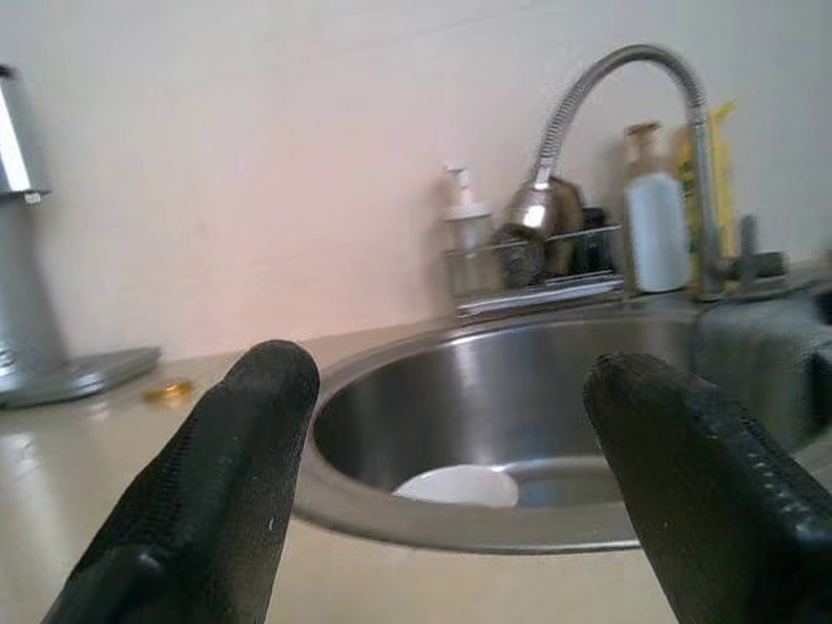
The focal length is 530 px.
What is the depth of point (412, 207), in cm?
70.4
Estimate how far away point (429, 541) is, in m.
0.222
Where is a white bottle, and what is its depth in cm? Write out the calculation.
Location: (659, 243)
Edge pixels: (646, 125), (665, 291)
Size in pixels = √((665 - 646)² + (291 - 125)²) = 167 px
Physical size ≈ 19.3 cm
Distance = focal length · physical size / size in pixels = 530 · 19.3 / 167 = 61.3 cm
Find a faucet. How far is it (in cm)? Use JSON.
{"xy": [711, 276], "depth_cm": 55.2}
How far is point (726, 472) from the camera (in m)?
0.064
